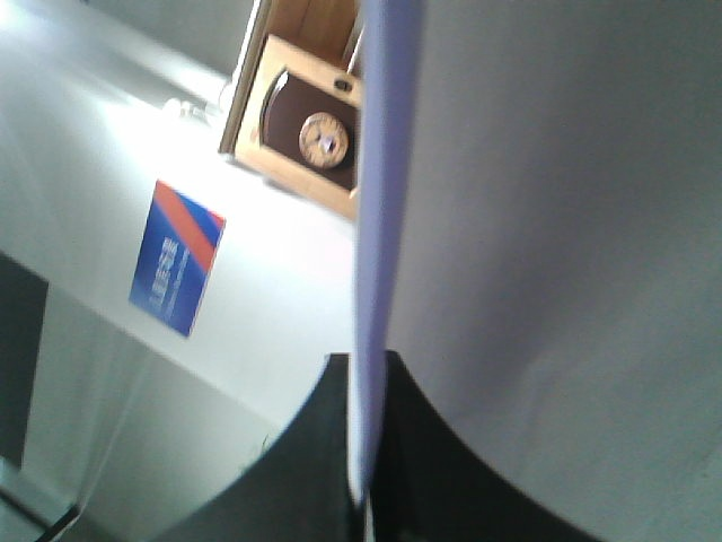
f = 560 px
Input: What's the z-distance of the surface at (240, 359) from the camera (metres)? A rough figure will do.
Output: 2.11 m
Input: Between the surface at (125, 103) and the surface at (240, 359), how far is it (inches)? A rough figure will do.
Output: 39 in
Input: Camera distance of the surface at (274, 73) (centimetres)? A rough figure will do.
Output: 166 cm
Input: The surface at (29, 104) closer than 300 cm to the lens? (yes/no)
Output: yes
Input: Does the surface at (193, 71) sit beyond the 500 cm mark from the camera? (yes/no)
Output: no
